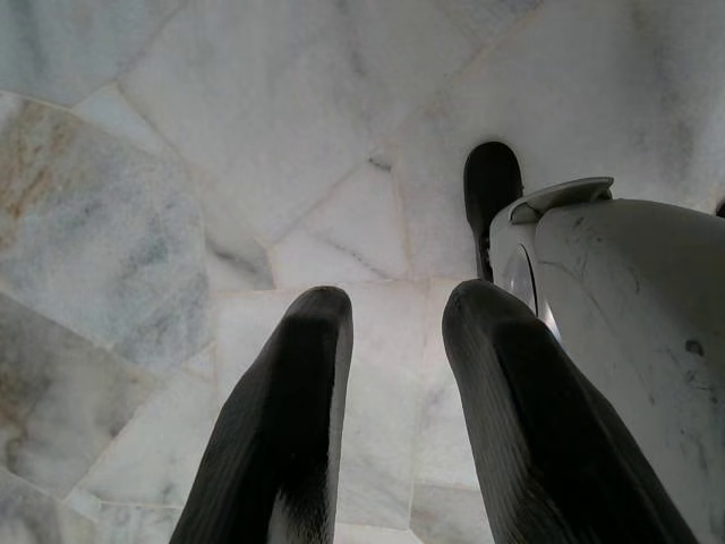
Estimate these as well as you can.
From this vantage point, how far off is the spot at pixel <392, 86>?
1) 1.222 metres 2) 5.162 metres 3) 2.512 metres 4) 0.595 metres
4
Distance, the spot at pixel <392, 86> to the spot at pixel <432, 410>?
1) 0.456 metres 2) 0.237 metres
1
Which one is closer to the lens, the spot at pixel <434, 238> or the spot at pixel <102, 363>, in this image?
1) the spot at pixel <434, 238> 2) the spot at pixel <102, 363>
1
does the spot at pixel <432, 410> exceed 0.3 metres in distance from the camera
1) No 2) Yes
2
